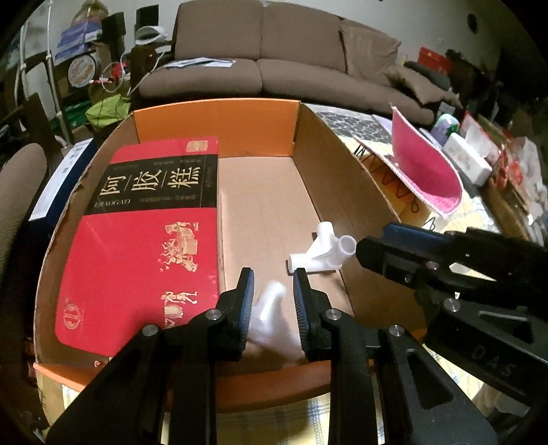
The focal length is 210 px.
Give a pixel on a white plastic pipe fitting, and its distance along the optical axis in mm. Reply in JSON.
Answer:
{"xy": [271, 308], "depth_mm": 171}

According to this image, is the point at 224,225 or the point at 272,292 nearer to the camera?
the point at 272,292

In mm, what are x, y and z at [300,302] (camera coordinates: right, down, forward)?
(14, 40, 99)

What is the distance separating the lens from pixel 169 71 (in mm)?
725

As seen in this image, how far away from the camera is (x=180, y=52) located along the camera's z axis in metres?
0.992

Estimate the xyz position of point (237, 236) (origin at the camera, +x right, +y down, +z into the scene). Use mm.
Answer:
(-37, 16, 219)

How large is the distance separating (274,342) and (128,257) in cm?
12.9

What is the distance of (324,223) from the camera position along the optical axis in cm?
19.9

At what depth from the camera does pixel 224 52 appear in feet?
3.478

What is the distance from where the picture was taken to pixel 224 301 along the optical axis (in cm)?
9.1

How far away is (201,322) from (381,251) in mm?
93

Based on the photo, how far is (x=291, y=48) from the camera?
109.8cm

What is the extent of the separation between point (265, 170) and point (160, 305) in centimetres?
23.4

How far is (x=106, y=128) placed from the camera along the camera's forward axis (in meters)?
0.841

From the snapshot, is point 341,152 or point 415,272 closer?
point 415,272

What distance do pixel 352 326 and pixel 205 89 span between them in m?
1.007

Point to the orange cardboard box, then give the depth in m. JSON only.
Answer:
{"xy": [216, 116], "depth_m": 0.250}

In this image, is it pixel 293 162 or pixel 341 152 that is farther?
pixel 293 162

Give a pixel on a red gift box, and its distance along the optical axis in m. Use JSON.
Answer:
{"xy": [147, 240], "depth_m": 0.117}

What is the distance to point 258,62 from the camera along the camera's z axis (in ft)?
3.322
